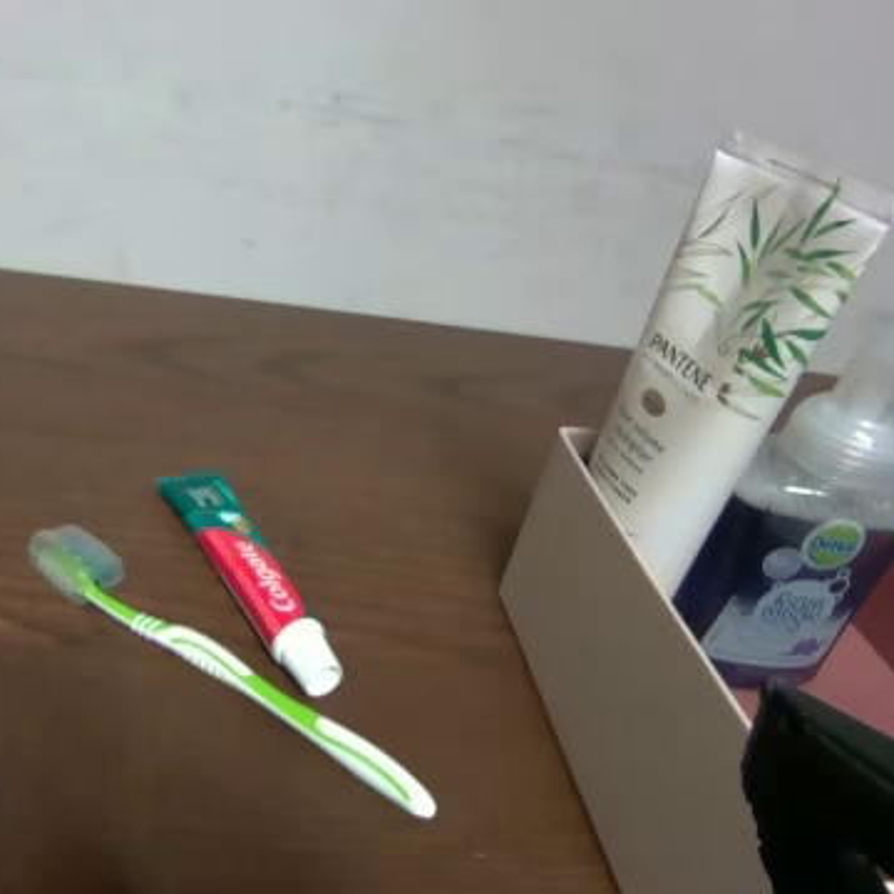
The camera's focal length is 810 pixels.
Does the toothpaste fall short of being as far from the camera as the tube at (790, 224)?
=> no
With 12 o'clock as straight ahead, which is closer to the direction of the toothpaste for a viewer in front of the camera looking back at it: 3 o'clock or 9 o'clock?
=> 3 o'clock
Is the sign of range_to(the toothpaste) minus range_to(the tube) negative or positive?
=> positive
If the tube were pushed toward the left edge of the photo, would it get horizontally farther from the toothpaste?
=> no
